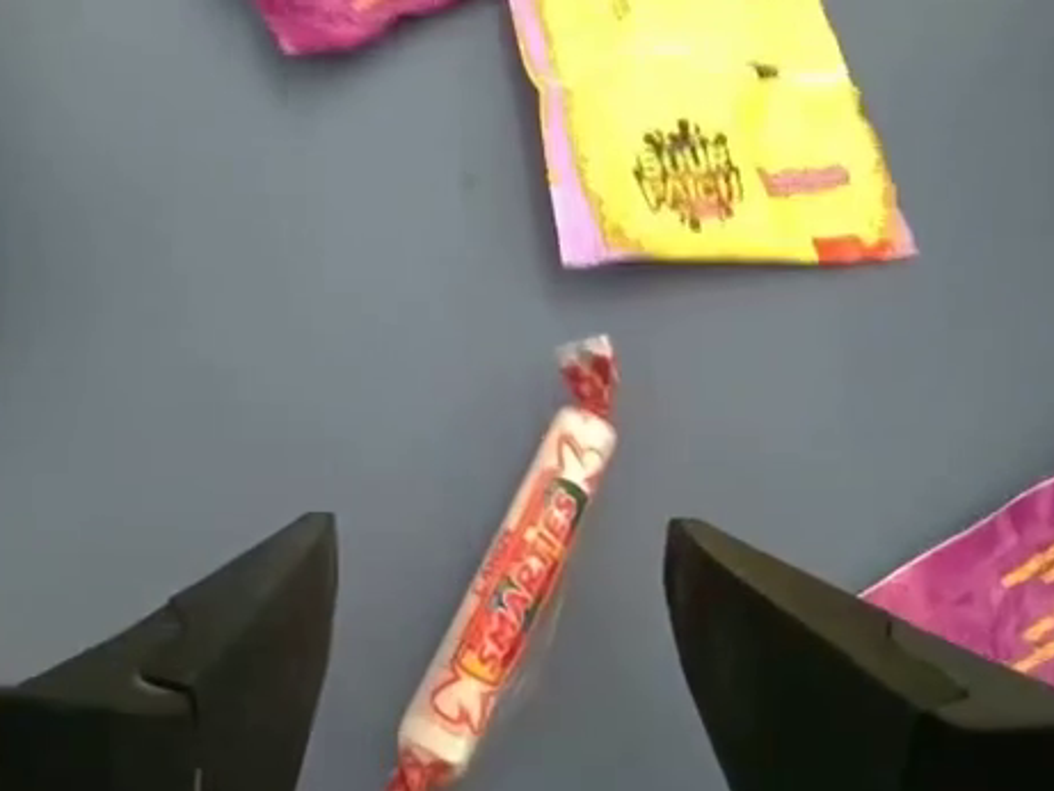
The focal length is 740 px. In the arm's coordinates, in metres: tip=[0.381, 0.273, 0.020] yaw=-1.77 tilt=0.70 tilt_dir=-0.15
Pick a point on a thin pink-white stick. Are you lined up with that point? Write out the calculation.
Thin pink-white stick: at (520, 586)
Going straight down, the gripper lands at: (506, 555)
Offset right in the picture ≈ 0.003 m
Offset up in the picture ≈ -0.005 m
Picture right, in the arm's axes = (cos(yaw), sin(yaw)) = (cos(-1.77), sin(-1.77)) = (-0.198, -0.980)
Picture up, in the arm's axes = (-sin(yaw), cos(yaw)) = (0.980, -0.198)
Move = offset right × picture right + offset up × picture up = 0.003 × (-0.198, -0.980) + (-0.005) × (0.980, -0.198) = (-0.005, -0.002) m
Target = tip + move = (0.381, 0.273) + (-0.005, -0.002) = (0.376, 0.271) m
Distance to move = √((-0.005)² + (-0.002)²) = 0.005 m
Lined up (within 0.02 m)? 0.005 < 0.02, so yes
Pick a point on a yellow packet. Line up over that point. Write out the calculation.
Yellow packet: at (703, 126)
Going straight down, the gripper lands at: (506, 555)
Offset right in the picture ≈ 0.045 m
Offset up in the picture ≈ 0.092 m
Picture right, in the arm's axes = (cos(yaw), sin(yaw)) = (cos(-1.77), sin(-1.77)) = (-0.198, -0.980)
Picture up, in the arm's axes = (-sin(yaw), cos(yaw)) = (0.980, -0.198)
Move = offset right × picture right + offset up × picture up = 0.045 × (-0.198, -0.980) + 0.092 × (0.980, -0.198) = (0.081, -0.062) m
Target = tip + move = (0.381, 0.273) + (0.081, -0.062) = (0.462, 0.211) m
Distance to move = √(0.081² + (-0.062)²) = 0.102 m
Lined up before the move (within 0.02 m)? 0.102 ≥ 0.02, so no
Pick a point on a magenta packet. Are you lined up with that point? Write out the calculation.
Magenta packet: at (1052, 570)
Going straight down, the gripper lands at: (506, 555)
Offset right in the picture ≈ 0.099 m
Offset up in the picture ≈ 0.000 m
Picture right, in the arm's axes = (cos(yaw), sin(yaw)) = (cos(-1.77), sin(-1.77)) = (-0.198, -0.980)
Picture up, in the arm's axes = (-sin(yaw), cos(yaw)) = (0.980, -0.198)
Move = offset right × picture right + offset up × picture up = 0.099 × (-0.198, -0.980) + 0.000 × (0.980, -0.198) = (-0.020, -0.097) m
Target = tip + move = (0.381, 0.273) + (-0.020, -0.097) = (0.361, 0.176) m
Distance to move = √((-0.020)² + (-0.097)²) = 0.099 m
Lined up (within 0.02 m)? 0.099 ≥ 0.02, so no
